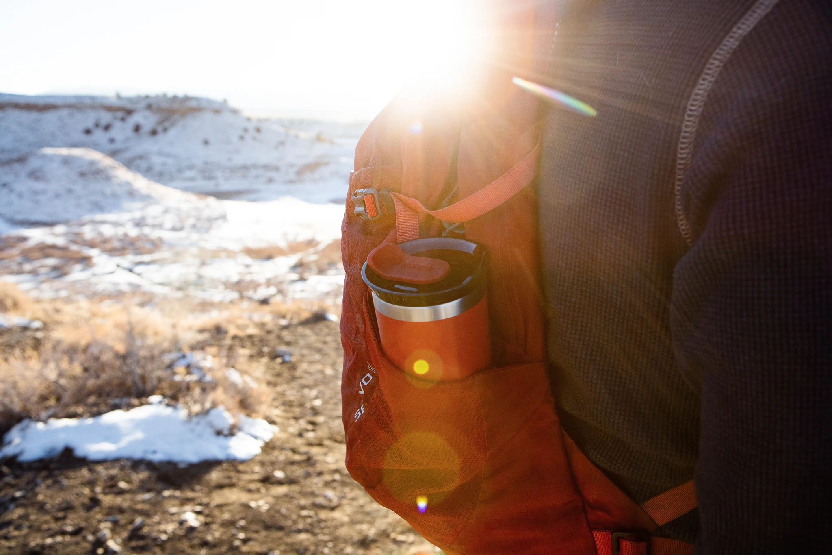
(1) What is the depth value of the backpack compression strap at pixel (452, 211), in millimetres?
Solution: About 370 mm from the camera.
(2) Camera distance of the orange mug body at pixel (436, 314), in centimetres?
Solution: 37.1 cm from the camera.
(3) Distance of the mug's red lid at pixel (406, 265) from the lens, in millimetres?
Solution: The camera is 386 mm from the mug's red lid at pixel (406, 265).
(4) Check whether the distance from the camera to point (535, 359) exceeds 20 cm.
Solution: Yep.
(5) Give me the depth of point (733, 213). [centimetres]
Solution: It's 23.0 cm away.
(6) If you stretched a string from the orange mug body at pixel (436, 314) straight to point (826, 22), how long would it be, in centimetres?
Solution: My estimate is 25.8 cm.
